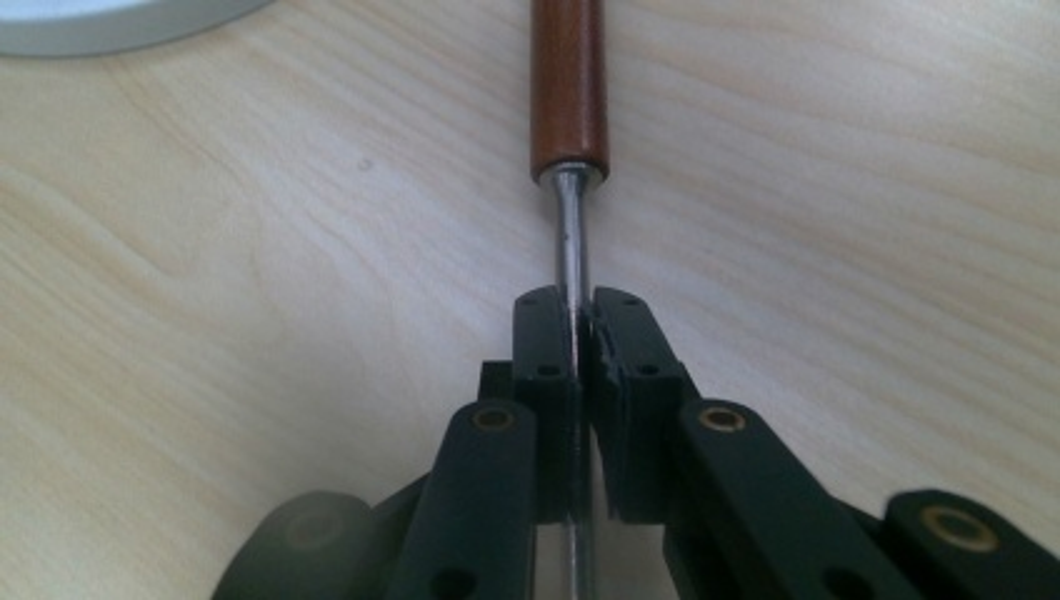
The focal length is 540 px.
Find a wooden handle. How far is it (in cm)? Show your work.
Pixel: (568, 88)
Edge pixels: (533, 90), (603, 90)
Size in the image = 603 − 533 = 70 px
Physical size ≈ 1.3 cm
Distance from the camera = focal length × physical size / size in the image = 540 × 1.3 / 70 = 10.0 cm
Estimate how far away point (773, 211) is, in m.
0.124
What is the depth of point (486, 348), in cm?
11.9
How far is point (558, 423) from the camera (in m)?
0.078
